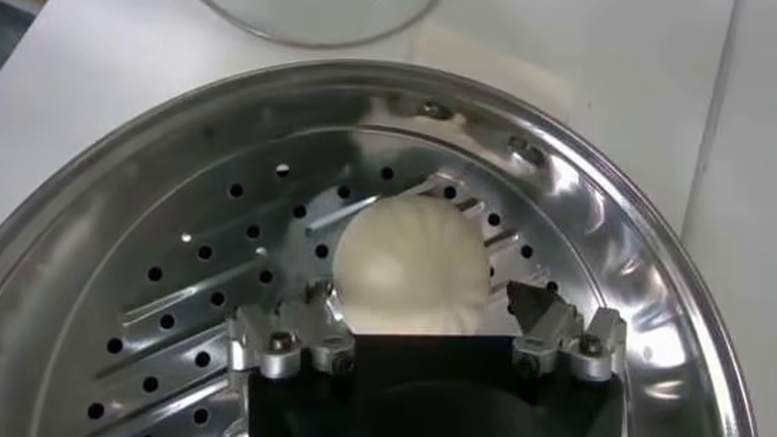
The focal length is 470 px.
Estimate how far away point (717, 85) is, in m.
0.468
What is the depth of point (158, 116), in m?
0.167
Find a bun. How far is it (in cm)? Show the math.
Position in the image: (409, 267)
Edges: (334, 263), (490, 263)
Size in the image = 490 - 334 = 156 px
Real size ≈ 8.1 cm
Distance = focal length × real size / size in the image = 470 × 8.1 / 156 = 24.4 cm
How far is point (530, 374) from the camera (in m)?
0.149
